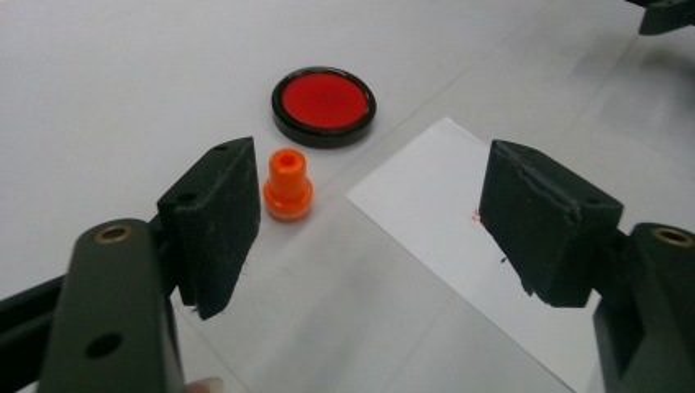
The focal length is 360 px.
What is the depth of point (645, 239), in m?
0.071
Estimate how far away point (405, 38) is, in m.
0.310
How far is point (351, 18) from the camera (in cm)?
31.9
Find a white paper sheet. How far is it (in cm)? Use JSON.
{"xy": [418, 195], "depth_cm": 21.1}
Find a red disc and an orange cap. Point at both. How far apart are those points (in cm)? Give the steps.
Red disc: pixel (325, 100), depth ≈ 23.4 cm
Orange cap: pixel (287, 190), depth ≈ 17.5 cm
Gap in the image plane ≈ 6.2 cm
Depth gap = 23.4 − 17.5 = 5.9 cm
Distance = √(gap in the image plane² + depth gap²) = √(6.2² + 5.9²) = 8.6 cm
